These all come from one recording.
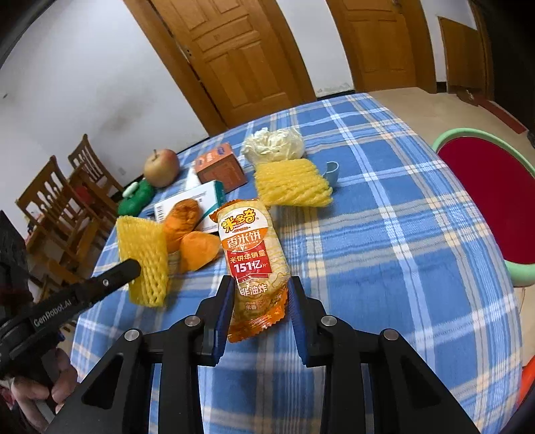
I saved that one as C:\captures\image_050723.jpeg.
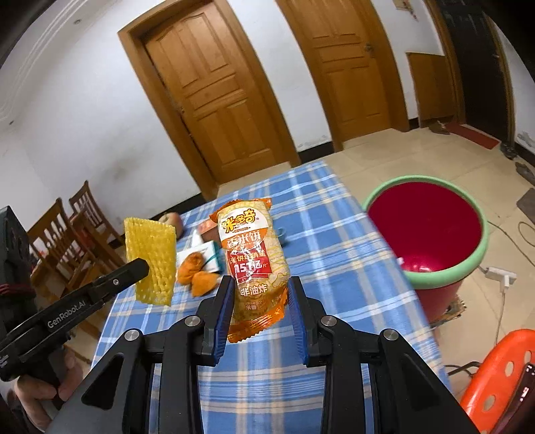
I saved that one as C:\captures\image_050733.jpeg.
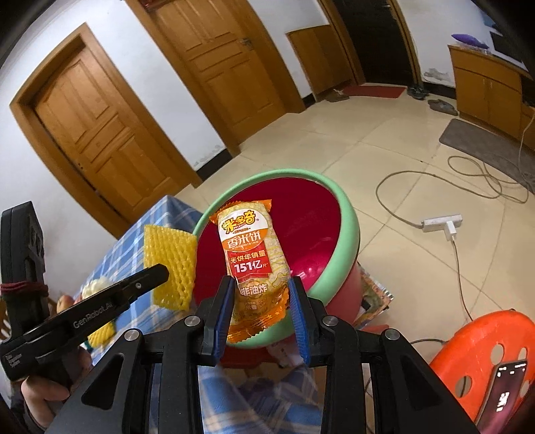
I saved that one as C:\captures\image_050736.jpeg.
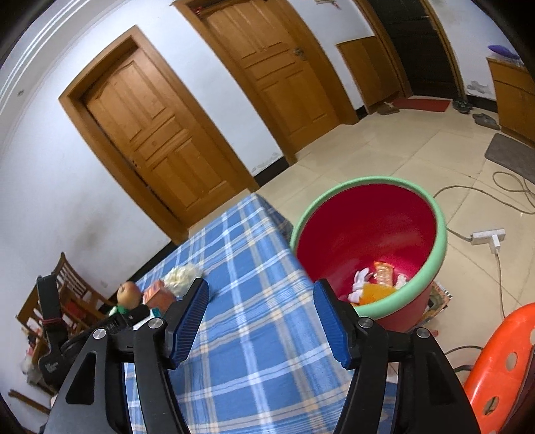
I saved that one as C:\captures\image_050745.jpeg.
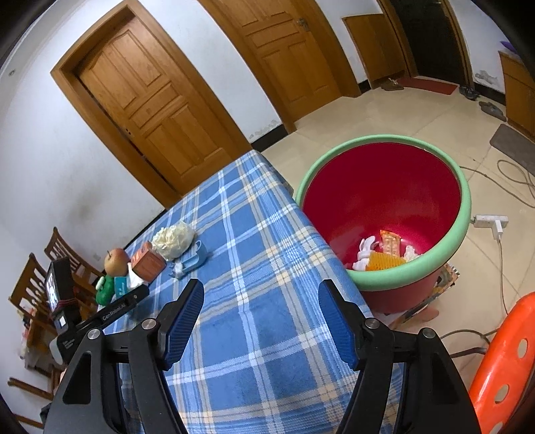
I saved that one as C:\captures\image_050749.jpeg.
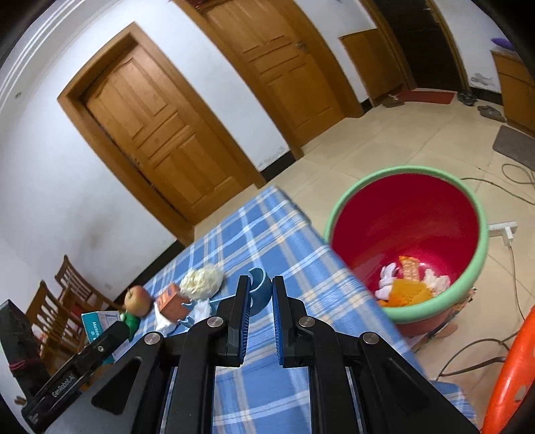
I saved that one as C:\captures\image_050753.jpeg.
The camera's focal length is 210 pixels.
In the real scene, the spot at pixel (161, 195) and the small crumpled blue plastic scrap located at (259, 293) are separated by 2.069 m, point to point.
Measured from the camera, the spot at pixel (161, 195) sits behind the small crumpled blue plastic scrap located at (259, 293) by 1.764 m.
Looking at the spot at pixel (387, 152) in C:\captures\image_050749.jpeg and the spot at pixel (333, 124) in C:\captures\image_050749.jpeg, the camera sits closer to the spot at pixel (387, 152) in C:\captures\image_050749.jpeg.
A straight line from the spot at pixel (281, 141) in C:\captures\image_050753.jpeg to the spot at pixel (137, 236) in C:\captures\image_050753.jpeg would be 1.592 m long.
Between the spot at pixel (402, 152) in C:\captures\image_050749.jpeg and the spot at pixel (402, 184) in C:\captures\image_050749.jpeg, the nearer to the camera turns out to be the spot at pixel (402, 152) in C:\captures\image_050749.jpeg.
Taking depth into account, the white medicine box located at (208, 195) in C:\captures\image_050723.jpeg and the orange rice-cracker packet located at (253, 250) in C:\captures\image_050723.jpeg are 0.090 m apart.
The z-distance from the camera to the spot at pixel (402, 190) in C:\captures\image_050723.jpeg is 0.151 m.
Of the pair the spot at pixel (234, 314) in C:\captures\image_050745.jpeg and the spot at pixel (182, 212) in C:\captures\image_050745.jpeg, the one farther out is the spot at pixel (182, 212) in C:\captures\image_050745.jpeg.
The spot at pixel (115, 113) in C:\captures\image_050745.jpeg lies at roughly 1.362 m from the camera.
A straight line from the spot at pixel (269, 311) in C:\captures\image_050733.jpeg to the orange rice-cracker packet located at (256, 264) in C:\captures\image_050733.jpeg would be 0.030 m long.
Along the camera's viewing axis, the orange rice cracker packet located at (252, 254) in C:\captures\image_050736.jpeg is 0.126 m out.
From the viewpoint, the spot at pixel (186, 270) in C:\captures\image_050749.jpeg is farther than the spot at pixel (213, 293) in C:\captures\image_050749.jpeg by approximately 0.043 m.
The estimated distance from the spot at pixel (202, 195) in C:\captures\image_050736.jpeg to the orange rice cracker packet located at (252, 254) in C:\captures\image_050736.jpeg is 1.592 m.
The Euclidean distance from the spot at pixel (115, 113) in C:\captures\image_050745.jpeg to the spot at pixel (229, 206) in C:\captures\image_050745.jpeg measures 1.531 m.
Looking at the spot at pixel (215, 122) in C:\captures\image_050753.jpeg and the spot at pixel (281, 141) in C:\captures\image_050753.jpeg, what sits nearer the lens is the spot at pixel (215, 122) in C:\captures\image_050753.jpeg.
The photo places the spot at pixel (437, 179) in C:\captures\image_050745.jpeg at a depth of 0.804 m.
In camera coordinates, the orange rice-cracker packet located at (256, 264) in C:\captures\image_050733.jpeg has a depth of 0.121 m.
